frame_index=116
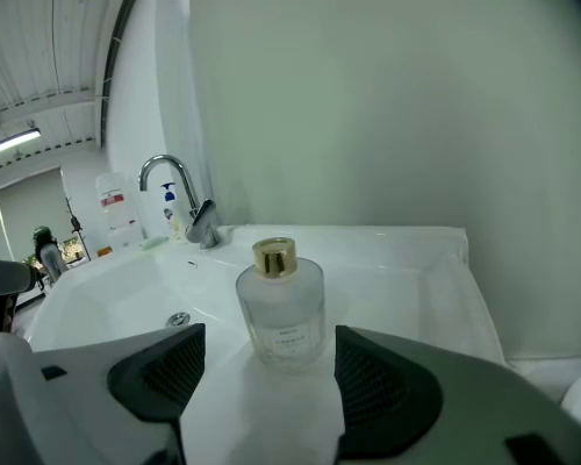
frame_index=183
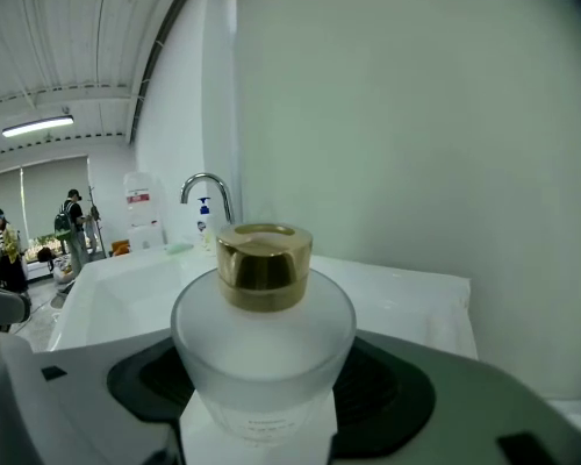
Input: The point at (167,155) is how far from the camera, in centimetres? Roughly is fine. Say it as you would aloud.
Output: Ninety-five centimetres
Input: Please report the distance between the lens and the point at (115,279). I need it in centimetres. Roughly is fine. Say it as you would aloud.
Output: Forty centimetres
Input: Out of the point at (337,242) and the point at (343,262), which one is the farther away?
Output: The point at (337,242)
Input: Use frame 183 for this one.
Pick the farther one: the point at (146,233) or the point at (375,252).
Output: The point at (146,233)
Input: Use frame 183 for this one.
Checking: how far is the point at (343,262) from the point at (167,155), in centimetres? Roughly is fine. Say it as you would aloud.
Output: One hundred twenty-three centimetres
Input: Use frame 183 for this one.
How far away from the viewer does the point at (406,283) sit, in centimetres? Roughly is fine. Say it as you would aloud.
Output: Thirty centimetres
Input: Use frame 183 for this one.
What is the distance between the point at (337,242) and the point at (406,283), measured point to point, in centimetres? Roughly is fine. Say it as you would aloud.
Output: Twenty-two centimetres
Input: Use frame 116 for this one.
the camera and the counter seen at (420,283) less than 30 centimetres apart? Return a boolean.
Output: True
